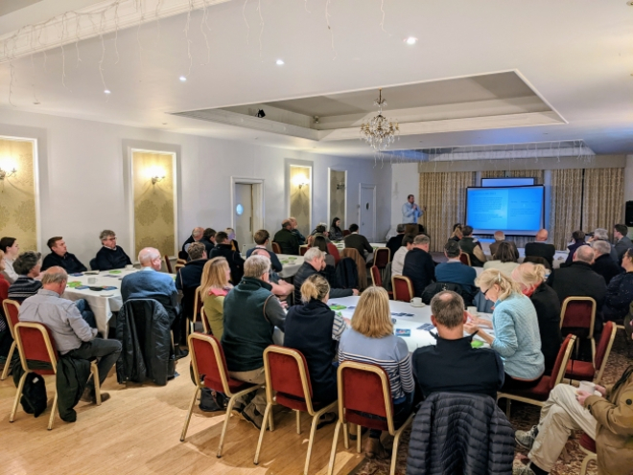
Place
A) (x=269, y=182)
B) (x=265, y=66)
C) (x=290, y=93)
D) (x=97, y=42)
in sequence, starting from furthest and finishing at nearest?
(x=269, y=182)
(x=290, y=93)
(x=265, y=66)
(x=97, y=42)

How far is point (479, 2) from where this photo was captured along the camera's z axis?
285cm

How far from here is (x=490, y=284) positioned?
10.6 feet

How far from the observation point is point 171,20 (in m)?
3.24

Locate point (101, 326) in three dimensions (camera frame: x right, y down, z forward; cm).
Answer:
(-226, 93, 493)

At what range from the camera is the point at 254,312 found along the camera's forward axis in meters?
3.41

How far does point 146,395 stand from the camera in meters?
4.37

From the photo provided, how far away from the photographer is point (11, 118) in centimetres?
652

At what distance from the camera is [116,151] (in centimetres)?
782

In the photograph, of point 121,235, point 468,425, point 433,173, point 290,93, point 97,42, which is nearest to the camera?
point 468,425

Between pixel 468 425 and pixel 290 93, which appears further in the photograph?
pixel 290 93

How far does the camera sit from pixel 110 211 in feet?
25.6

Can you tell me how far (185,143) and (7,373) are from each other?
526 centimetres

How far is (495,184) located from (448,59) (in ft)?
35.5

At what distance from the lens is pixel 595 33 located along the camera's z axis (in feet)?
11.0

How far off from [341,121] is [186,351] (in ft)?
20.2

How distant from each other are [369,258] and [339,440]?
232 inches

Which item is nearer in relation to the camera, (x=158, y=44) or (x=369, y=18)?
(x=369, y=18)

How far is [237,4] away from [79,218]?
5.60 m

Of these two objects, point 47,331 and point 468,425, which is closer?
point 468,425

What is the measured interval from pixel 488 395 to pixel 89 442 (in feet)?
9.50

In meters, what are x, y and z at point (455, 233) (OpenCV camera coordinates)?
(2.71, -0.08, 9.18)

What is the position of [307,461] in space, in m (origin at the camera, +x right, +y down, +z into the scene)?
(-0.06, 1.44, 3.02)
